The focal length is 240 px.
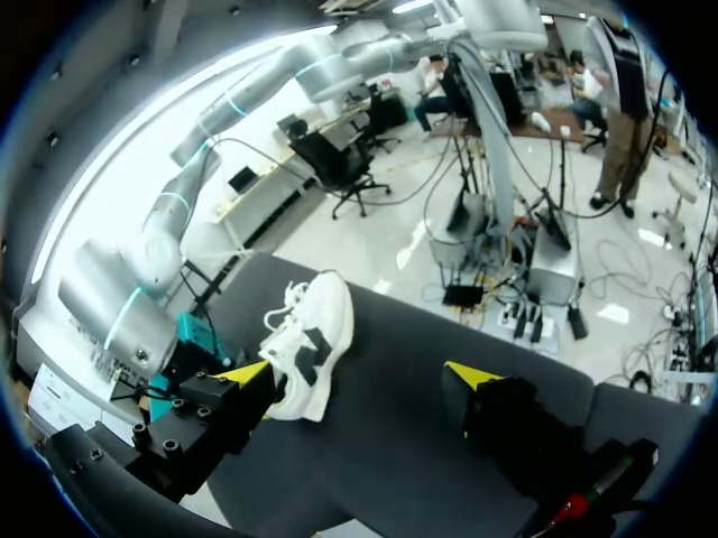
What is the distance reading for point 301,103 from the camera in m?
2.966

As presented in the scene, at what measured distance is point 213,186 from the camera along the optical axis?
249.8 cm

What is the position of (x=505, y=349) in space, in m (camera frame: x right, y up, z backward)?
(0.235, -0.120, -0.319)

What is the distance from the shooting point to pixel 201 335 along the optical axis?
0.604m

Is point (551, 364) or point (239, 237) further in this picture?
point (239, 237)

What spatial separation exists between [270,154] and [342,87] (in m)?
3.132

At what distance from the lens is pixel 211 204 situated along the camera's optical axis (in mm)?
2551

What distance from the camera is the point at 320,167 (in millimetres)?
1938

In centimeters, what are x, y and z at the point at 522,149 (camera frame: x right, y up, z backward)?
(186.3, 144.4, -196.2)

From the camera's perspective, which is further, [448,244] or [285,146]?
[285,146]

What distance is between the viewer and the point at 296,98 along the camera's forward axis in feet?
9.439

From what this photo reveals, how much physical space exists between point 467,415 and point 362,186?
8.063 feet

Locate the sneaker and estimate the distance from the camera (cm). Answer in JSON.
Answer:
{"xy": [309, 349], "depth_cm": 38.3}

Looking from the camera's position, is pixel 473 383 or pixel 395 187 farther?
pixel 395 187

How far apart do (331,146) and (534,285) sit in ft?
5.959

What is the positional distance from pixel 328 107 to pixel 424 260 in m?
3.453

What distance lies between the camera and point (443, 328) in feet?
1.306

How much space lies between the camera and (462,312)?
1067 mm
